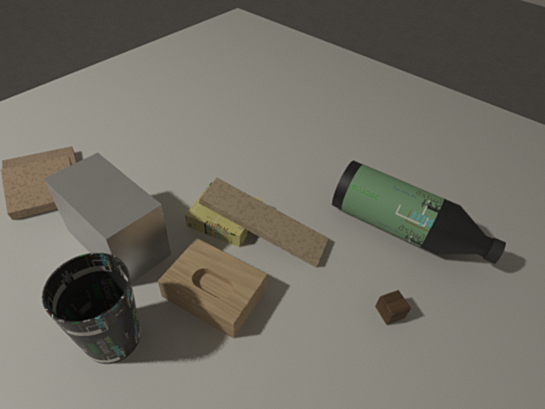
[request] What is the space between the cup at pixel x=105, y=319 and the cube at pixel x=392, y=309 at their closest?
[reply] 26 cm
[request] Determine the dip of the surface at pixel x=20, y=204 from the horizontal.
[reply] 15 deg
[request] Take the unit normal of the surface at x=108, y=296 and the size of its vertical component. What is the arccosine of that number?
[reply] 85 deg
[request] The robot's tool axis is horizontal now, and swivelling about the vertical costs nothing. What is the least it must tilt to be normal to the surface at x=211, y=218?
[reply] 90 deg
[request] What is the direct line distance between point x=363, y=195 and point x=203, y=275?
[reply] 22 cm
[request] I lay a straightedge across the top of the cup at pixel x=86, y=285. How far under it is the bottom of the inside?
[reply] 10 cm
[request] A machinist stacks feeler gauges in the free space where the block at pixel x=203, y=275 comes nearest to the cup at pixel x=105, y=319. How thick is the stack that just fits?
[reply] 3 cm
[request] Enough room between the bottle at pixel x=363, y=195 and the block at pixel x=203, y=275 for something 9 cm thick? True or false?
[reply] True
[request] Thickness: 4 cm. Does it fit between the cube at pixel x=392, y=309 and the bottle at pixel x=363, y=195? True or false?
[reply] True
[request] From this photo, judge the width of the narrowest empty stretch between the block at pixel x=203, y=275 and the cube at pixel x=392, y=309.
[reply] 13 cm
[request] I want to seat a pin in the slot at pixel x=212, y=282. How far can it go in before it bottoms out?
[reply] 1 cm
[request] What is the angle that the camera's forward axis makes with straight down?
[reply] 44 deg
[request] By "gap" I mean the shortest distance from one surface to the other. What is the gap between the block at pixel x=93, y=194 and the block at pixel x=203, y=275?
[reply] 3 cm
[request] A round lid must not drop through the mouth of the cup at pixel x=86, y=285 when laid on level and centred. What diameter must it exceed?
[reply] 7 cm
